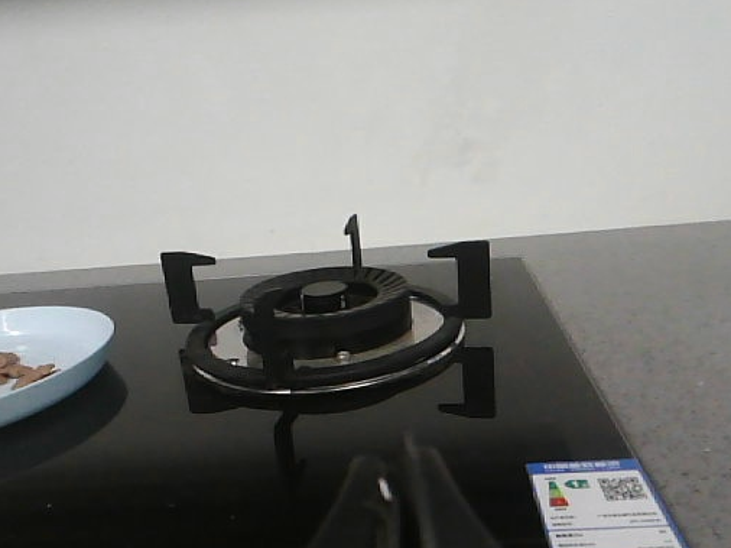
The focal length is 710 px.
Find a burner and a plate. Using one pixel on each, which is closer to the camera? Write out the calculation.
Burner: pixel (319, 330), depth ~ 41.1 cm
Plate: pixel (68, 337), depth ~ 49.2 cm
Comparison: 41.1 < 49.2
Closer: burner
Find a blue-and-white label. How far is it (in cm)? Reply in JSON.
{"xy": [606, 518], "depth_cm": 26.2}
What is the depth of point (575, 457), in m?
0.303
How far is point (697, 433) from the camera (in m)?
0.329
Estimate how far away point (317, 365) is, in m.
0.400
